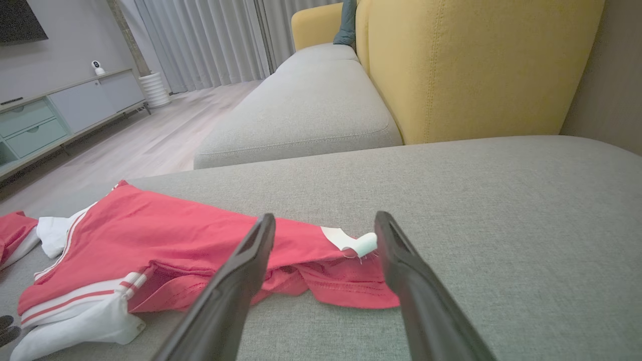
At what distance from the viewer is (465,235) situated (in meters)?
0.232

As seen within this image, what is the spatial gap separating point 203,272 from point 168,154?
1.724 metres

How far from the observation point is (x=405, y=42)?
546 mm

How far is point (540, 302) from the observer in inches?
6.94

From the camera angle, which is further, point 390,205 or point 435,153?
point 435,153

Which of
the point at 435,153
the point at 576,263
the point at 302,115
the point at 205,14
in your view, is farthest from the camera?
the point at 205,14

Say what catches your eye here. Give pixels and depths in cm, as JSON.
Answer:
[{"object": "yellow backrest", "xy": [476, 64], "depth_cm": 42.9}]

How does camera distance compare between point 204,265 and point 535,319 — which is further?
point 204,265

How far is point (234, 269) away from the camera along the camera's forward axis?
3.04 inches

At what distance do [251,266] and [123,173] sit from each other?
6.096 ft

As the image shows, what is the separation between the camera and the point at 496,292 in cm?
18.7

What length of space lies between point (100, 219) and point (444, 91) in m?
0.598

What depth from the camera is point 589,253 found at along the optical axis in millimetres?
199

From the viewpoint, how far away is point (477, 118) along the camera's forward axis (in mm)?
482

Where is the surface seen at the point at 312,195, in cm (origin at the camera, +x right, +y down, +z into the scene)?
(-1.1, -0.7, 31.7)

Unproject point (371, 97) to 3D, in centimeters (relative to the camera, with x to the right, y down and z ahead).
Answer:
(15.5, -32.3, 76.3)

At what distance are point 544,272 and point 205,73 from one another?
4256 mm

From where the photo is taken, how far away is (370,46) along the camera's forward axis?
123.4 centimetres
